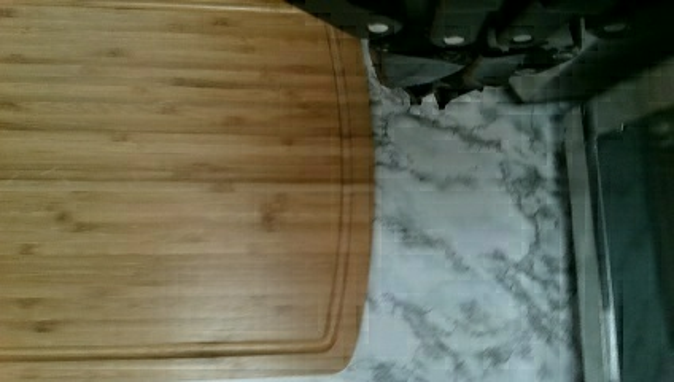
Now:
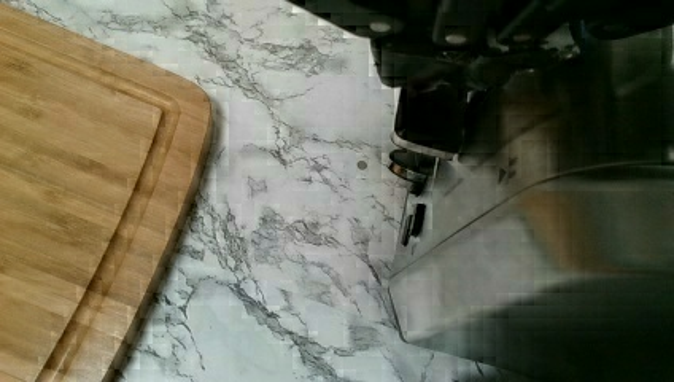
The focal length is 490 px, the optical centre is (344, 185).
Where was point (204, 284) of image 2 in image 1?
[390, 117]
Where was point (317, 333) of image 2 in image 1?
[464, 122]
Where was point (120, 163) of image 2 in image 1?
[317, 61]
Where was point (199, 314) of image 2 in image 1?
[395, 134]
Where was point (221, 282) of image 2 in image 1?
[399, 113]
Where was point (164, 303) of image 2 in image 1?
[375, 135]
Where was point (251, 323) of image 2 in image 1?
[427, 134]
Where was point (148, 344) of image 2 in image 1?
[378, 159]
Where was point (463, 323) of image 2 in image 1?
[570, 67]
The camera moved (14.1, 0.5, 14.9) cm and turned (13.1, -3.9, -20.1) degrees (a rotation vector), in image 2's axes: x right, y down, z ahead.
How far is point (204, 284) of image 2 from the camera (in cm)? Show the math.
Match in image 1: (390, 117)
Lens distortion: small
With the camera's turn undone = (390, 117) rotated by (-13.1, 3.9, 20.1) degrees = (424, 253)
Disparity in x = 424 − 204 = 220 px
Pixels from centre = 424 − 344 = 80 px
Depth = (focal length × move right − pixels from centre × move ahead) ÷ disparity = (490 × 14.1 − 80 × 14.9) ÷ 220 = (6909 − 1192) ÷ 220 = 5717 ÷ 220 = 26.0 cm
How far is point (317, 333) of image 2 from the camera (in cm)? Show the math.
Match in image 1: (464, 122)
Lens distortion: small
With the camera's turn undone = (464, 122) rotated by (-13.1, 3.9, 20.1) degrees = (495, 285)
Disparity in x = 495 − 317 = 178 px
Pixels from centre = 495 − 344 = 151 px
Depth = (focal length × move right − pixels from centre × move ahead) ÷ disparity = (490 × 14.1 − 151 × 14.9) ÷ 178 = (6909 − 2249.9) ÷ 178 = 4659.1 ÷ 178 = 26.2 cm
